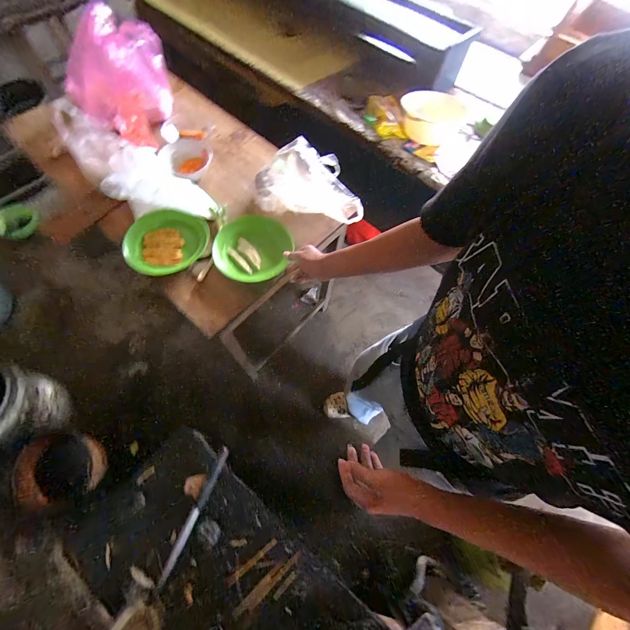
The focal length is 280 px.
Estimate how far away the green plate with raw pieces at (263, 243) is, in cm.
77.3
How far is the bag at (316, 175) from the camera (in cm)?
83.0
